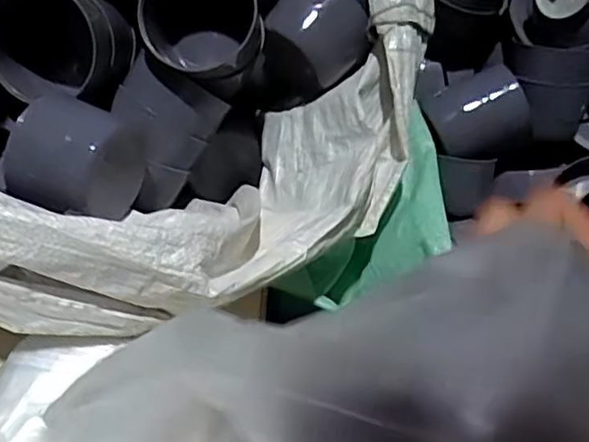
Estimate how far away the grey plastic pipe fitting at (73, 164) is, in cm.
58.0
